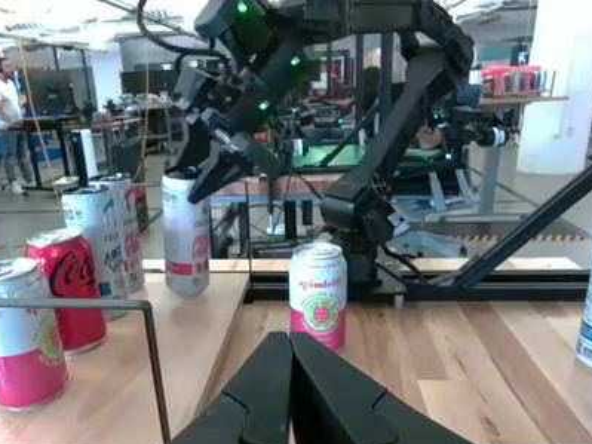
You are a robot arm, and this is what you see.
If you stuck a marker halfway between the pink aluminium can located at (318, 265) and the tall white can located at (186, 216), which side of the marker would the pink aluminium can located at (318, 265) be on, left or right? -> right
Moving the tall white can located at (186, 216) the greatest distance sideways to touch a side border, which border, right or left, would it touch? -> right
